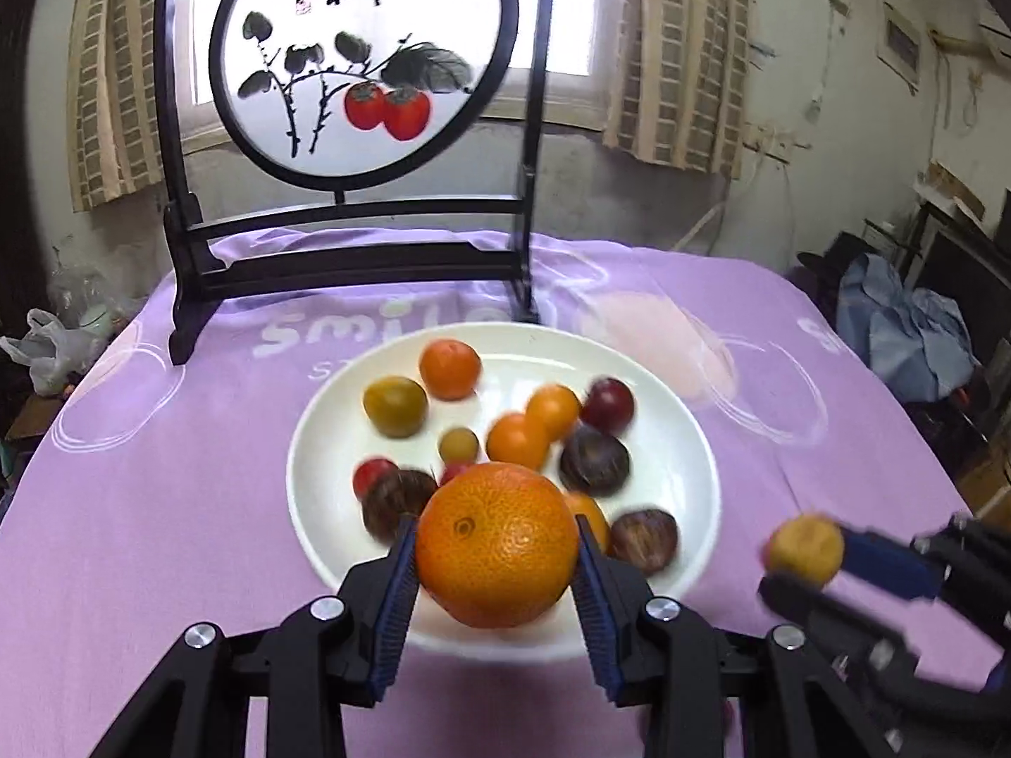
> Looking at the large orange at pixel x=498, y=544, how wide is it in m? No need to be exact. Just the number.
0.04
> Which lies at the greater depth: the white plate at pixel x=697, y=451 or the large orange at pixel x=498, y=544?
white plate
